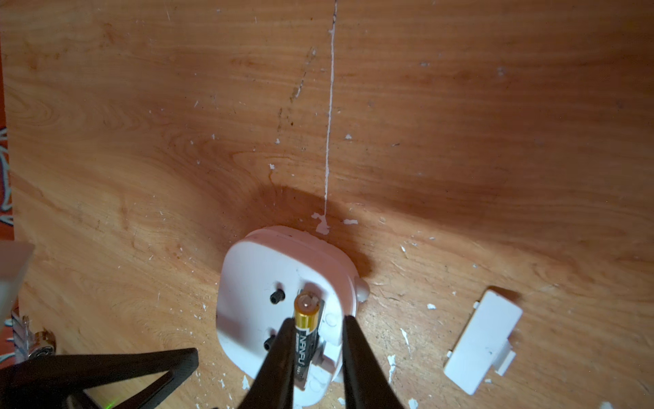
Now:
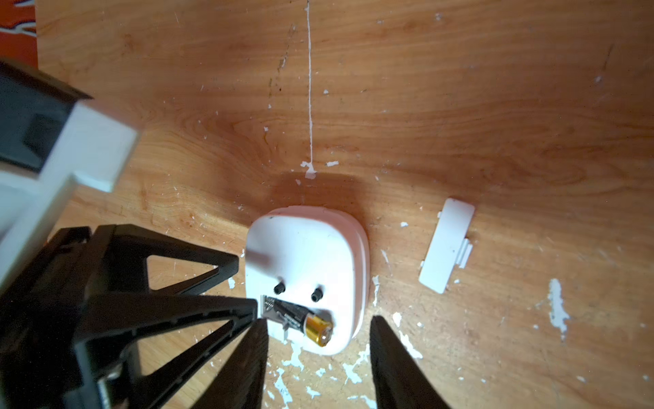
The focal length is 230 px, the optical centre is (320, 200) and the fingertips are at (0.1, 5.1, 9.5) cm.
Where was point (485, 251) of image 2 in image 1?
[527, 355]
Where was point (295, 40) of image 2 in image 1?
[315, 68]
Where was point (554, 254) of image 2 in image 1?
[611, 376]
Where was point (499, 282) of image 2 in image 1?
[540, 392]
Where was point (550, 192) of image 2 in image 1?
[616, 307]
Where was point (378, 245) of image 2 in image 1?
[398, 323]
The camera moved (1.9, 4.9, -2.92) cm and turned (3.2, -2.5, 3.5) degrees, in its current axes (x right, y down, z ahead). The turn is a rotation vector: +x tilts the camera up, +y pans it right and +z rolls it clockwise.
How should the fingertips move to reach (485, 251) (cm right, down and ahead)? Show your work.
Match in image 1: (527, 355)
Lens distortion: small
With the camera's turn undone = (527, 355) rotated by (-3.2, 2.5, -3.5) degrees = (565, 367)
Parallax in y = 367 − 251 = 116 px
Pixels from centre = 367 − 200 = 167 px
Depth = (focal length × move down − pixels from centre × move ahead) ÷ parallax = (230 × 4.9 − 167 × (-2.92)) ÷ 116 = (1127 − (-487.64)) ÷ 116 = 1614.64 ÷ 116 = 13.9 cm
Right of the camera ≈ 10.0 cm
Down from the camera ≈ 2.9 cm
Offset = (right, down, depth) − fingertips = (10.0, 2.9, 13.9) − (0.1, 5.1, 9.5) = (9.9, -2.2, 4.4) cm
Would the fingertips close on that exact spot? no
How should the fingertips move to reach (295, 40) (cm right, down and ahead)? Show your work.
Match in image 1: (315, 68)
Lens distortion: small, but non-square pixels can throw off triangulation
Estimated depth ≈ 19.3 cm
Right of the camera ≈ -2.1 cm
Down from the camera ≈ -12.5 cm
Offset = (right, down, depth) − fingertips = (-2.1, -12.5, 19.3) − (0.1, 5.1, 9.5) = (-2.2, -17.6, 9.8) cm
Would the fingertips close on that exact spot? no
